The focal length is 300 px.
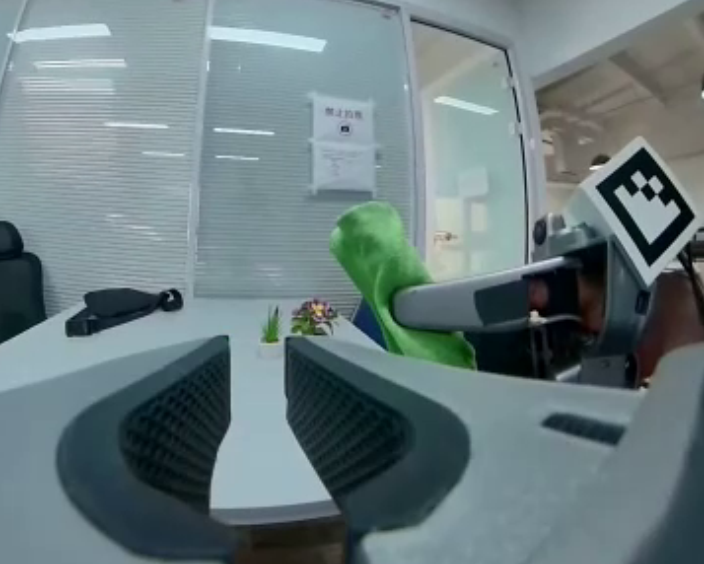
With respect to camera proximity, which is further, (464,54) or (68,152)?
(464,54)

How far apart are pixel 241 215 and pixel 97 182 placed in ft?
2.161

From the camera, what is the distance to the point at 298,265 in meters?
1.323

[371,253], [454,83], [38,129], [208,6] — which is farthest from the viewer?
[454,83]

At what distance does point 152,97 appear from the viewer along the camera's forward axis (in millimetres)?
896

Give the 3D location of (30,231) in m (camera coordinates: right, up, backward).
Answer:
(-1.350, 0.119, -0.789)

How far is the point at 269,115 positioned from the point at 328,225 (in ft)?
1.879

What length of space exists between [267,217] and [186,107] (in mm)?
617

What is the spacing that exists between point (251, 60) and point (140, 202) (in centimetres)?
83.7

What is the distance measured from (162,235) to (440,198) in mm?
1459

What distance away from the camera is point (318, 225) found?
132.3 cm

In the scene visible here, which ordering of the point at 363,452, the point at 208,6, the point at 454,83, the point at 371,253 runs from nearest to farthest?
1. the point at 363,452
2. the point at 371,253
3. the point at 208,6
4. the point at 454,83

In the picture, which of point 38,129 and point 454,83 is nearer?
point 38,129

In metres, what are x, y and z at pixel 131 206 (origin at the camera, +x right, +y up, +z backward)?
(-0.895, 0.274, -0.966)

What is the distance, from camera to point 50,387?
5.3 cm

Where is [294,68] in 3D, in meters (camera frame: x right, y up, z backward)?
(-0.212, 0.982, -1.130)

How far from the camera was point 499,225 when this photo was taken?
6.244 feet

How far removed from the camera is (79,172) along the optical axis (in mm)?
835

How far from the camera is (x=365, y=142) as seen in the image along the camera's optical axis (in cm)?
133.4

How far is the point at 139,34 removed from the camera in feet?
2.584

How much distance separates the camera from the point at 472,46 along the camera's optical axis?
1.642m

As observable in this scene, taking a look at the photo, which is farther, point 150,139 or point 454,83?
point 454,83

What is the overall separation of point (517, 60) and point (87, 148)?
8.913 feet
